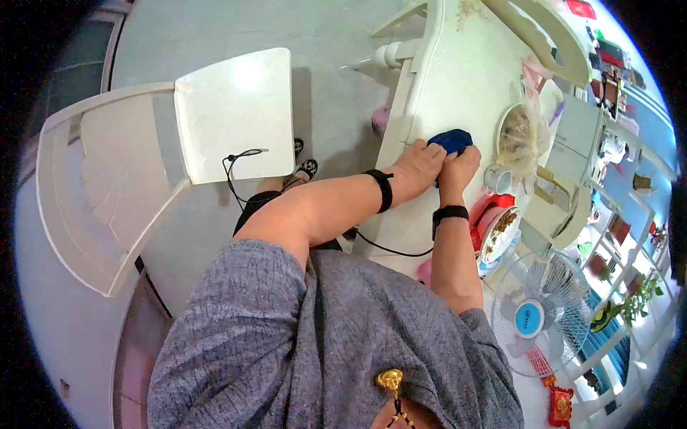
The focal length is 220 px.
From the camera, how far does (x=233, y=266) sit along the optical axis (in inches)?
6.35

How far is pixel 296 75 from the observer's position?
81.1 cm

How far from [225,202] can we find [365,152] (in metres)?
0.87

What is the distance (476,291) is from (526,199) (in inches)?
23.90

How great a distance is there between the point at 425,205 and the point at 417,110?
249 mm

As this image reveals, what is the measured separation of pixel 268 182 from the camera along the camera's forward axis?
0.90 m

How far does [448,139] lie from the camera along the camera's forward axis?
420 millimetres

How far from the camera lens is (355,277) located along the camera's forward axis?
248 mm

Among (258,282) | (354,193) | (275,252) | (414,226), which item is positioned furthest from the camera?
(414,226)

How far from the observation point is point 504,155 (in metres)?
0.43

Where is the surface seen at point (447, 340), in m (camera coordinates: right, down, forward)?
(0.109, 0.124, 0.207)

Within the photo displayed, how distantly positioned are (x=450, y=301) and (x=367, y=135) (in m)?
1.02

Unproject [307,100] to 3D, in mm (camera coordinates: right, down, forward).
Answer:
(-208, -619, 909)

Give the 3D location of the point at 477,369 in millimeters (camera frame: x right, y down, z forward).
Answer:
(140, 155, 178)

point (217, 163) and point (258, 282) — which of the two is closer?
point (258, 282)

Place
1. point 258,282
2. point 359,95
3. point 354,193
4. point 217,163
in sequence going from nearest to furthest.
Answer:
point 258,282 < point 354,193 < point 217,163 < point 359,95

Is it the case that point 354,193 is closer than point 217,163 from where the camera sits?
Yes

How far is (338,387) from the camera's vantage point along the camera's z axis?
12.2 centimetres

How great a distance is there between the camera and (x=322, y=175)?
1.13m

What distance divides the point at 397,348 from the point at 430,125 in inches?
16.40

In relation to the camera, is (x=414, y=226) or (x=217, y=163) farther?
(x=217, y=163)

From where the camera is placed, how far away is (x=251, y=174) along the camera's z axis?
0.64 metres

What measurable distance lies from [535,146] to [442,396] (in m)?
0.57
